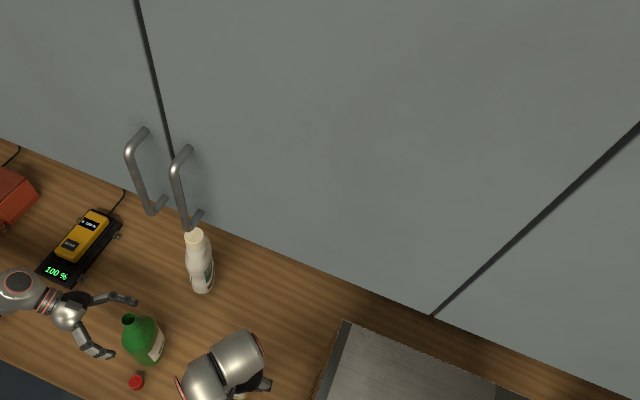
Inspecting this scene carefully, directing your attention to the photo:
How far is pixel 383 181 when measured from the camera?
1.427ft

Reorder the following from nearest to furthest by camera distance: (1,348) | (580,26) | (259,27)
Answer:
(580,26) → (259,27) → (1,348)

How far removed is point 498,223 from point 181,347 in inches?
39.08

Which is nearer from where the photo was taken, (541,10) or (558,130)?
(541,10)

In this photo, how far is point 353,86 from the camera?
1.167ft

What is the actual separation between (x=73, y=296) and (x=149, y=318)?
0.173 m

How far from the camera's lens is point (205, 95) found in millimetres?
433

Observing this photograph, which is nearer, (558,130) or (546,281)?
(558,130)

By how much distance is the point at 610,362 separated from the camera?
0.546 metres

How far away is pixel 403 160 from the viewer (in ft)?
1.317

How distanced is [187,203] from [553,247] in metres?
0.496

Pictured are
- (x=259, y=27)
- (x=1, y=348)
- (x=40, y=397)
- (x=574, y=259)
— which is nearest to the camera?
(x=259, y=27)

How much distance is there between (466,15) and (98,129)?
49.5 cm

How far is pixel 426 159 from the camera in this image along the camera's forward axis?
389 millimetres

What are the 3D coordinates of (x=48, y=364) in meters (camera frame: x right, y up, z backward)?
(-0.707, -0.428, -1.071)

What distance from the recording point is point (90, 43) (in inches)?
17.17

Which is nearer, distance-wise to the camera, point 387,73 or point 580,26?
point 580,26

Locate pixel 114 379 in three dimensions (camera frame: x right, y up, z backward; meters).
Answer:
(-0.536, -0.468, -1.073)

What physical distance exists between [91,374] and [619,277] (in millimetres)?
1174

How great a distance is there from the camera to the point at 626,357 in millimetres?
523

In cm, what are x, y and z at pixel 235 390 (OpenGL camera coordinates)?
(-15.7, -35.4, -76.5)

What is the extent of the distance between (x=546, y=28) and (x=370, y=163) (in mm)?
196

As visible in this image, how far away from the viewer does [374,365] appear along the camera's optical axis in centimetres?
90.2
